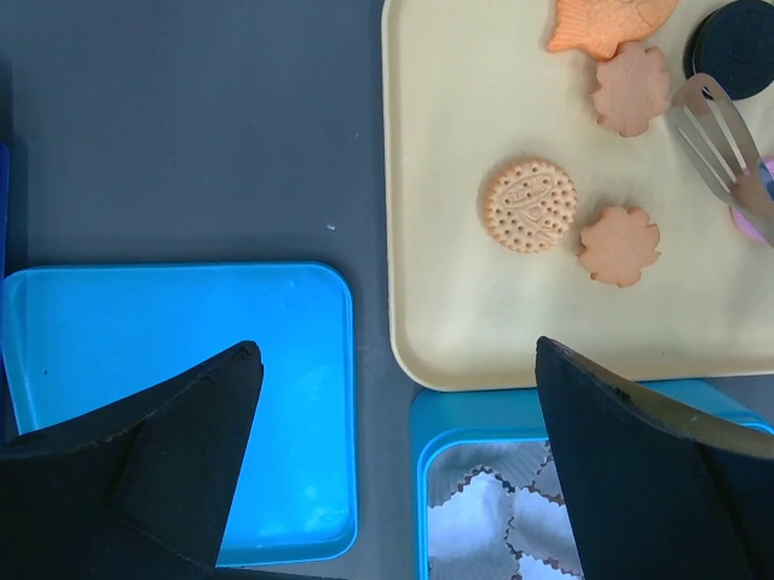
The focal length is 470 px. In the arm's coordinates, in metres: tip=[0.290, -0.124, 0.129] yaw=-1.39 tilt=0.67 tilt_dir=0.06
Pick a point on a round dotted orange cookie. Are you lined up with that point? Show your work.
Round dotted orange cookie: at (530, 199)
Where the gripper would land if it went straight down: (379, 283)
Offset right in the image ≈ 0.078 m
Offset up in the image ≈ 0.046 m
Image right, in the arm's axes = (cos(yaw), sin(yaw)) = (cos(-1.39), sin(-1.39)) = (0.180, -0.984)
Image up, in the arm's axes = (-sin(yaw), cos(yaw)) = (0.984, 0.180)
Move = offset right × image right + offset up × image up = 0.078 × (0.180, -0.984) + 0.046 × (0.984, 0.180) = (0.059, -0.068) m
New position = tip + move = (0.290, -0.124) + (0.059, -0.068) = (0.349, -0.192) m
Length of the move = √(0.059² + (-0.068)²) = 0.090 m
Lined up (within 0.02 m)? 0.090 ≥ 0.02, so no
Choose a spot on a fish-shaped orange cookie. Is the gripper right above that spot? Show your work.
Fish-shaped orange cookie: at (593, 27)
Where the gripper would land if it went straight down: (379, 283)
Offset right in the image ≈ 0.104 m
Offset up in the image ≈ 0.127 m
Image right, in the arm's axes = (cos(yaw), sin(yaw)) = (cos(-1.39), sin(-1.39)) = (0.180, -0.984)
Image up, in the arm's axes = (-sin(yaw), cos(yaw)) = (0.984, 0.180)
Move = offset right × image right + offset up × image up = 0.104 × (0.180, -0.984) + 0.127 × (0.984, 0.180) = (0.144, -0.079) m
New position = tip + move = (0.290, -0.124) + (0.144, -0.079) = (0.434, -0.203) m
Length of the move = √(0.144² + (-0.079)²) = 0.164 m
Lined up (within 0.02 m)? 0.164 ≥ 0.02, so no
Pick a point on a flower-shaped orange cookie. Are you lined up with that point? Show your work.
Flower-shaped orange cookie: at (622, 242)
Where the gripper would land if it went straight down: (379, 283)
Offset right in the image ≈ 0.128 m
Offset up in the image ≈ 0.023 m
Image right, in the arm's axes = (cos(yaw), sin(yaw)) = (cos(-1.39), sin(-1.39)) = (0.180, -0.984)
Image up, in the arm's axes = (-sin(yaw), cos(yaw)) = (0.984, 0.180)
Move = offset right × image right + offset up × image up = 0.128 × (0.180, -0.984) + 0.023 × (0.984, 0.180) = (0.046, -0.122) m
New position = tip + move = (0.290, -0.124) + (0.046, -0.122) = (0.336, -0.246) m
Length of the move = √(0.046² + (-0.122)²) = 0.130 m
Lined up (within 0.02 m)? 0.130 ≥ 0.02, so no
